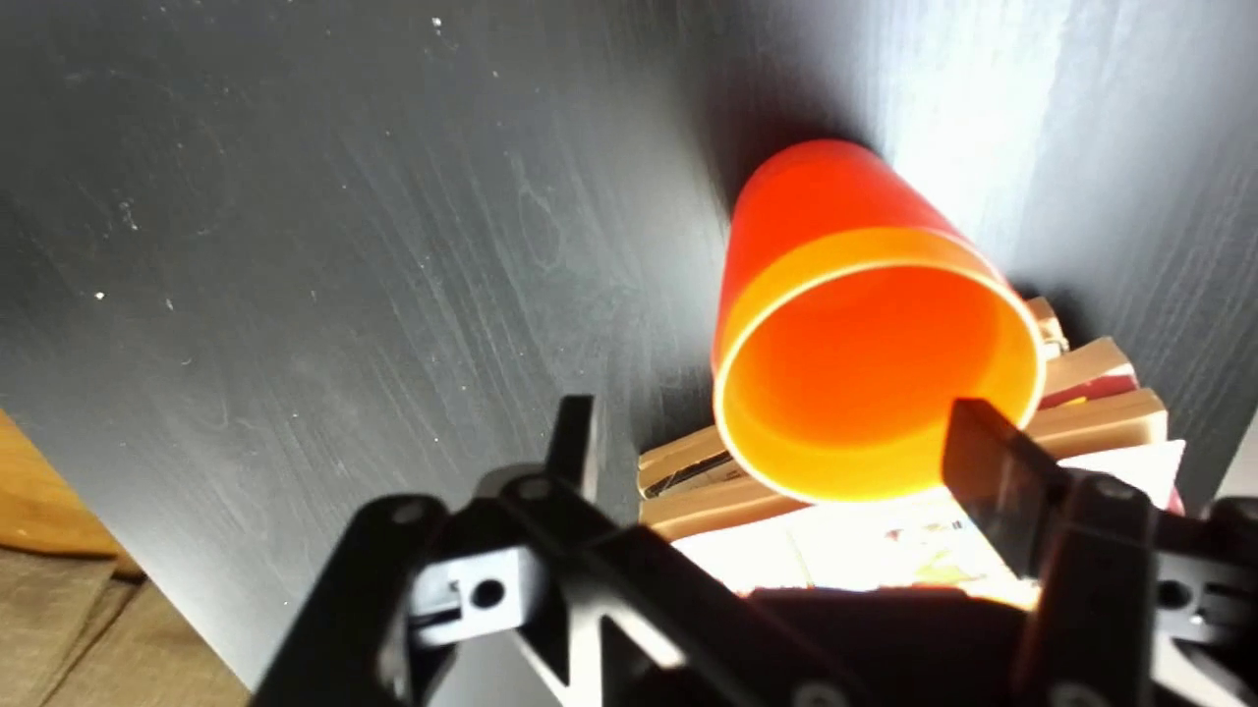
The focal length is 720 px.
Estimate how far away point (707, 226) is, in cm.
26.2
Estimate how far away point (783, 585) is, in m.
0.301
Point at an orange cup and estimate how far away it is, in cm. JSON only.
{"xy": [876, 325], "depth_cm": 23.4}
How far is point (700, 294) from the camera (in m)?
0.280
